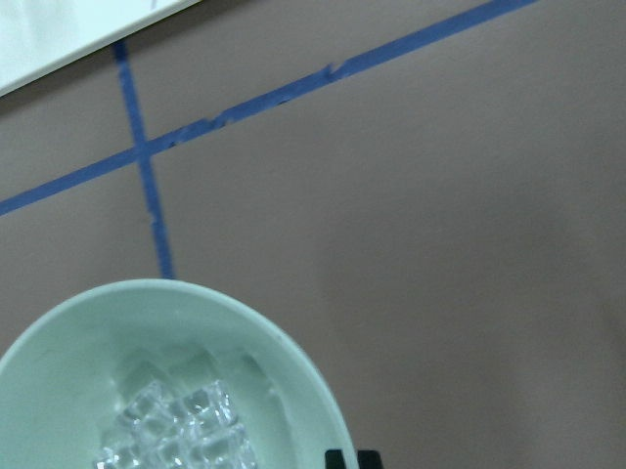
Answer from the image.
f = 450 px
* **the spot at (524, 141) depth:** 0.24 m
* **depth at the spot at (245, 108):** 0.28 m
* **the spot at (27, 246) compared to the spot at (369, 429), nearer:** the spot at (369, 429)
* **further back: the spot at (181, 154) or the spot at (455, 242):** the spot at (181, 154)
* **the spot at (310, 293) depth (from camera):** 0.26 m
